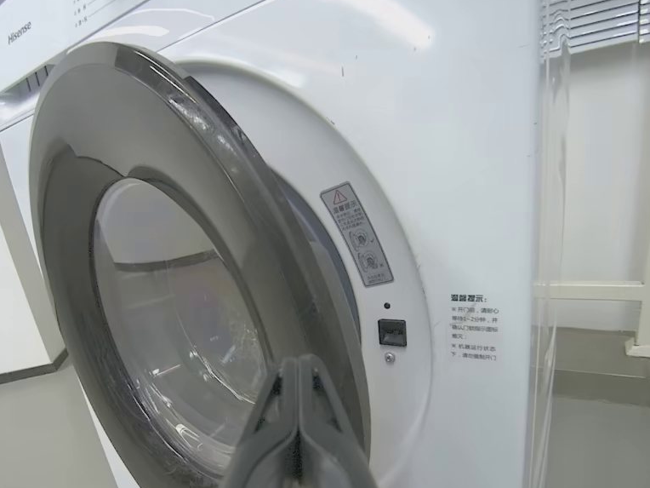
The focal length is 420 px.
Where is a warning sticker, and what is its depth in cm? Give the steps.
Location: (339, 197)
Edges: (334, 188), (381, 283)
Apparent size = sqrt((381 - 334)**2 + (283 - 188)**2) = 106 px
Actual size ~ 8.0 cm
Depth = focal length * actual size / apparent size = 420 * 8.0 / 106 = 31.7 cm
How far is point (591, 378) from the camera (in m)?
0.903
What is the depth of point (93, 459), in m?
1.024
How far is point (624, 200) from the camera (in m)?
0.902
